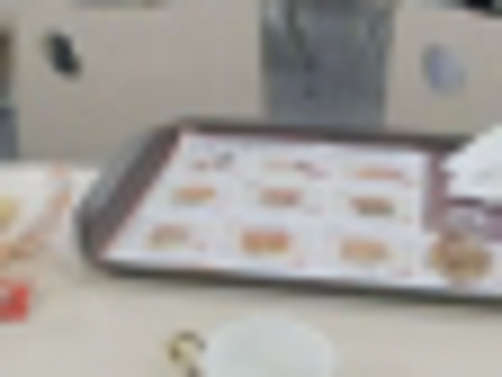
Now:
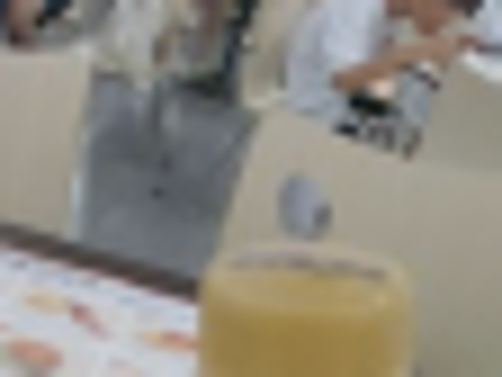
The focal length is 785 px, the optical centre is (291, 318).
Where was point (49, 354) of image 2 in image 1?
[292, 193]
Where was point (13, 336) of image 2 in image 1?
[264, 188]
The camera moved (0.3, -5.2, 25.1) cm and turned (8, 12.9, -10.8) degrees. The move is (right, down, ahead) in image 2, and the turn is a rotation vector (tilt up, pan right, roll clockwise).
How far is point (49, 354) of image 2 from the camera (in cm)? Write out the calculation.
In image 1: (292, 193)
Lens distortion: too large to triangulate
Estimated depth ≈ 50.0 cm
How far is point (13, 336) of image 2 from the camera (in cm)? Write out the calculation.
In image 1: (264, 188)
Lens distortion: too large to triangulate
Estimated depth ≈ 50.7 cm
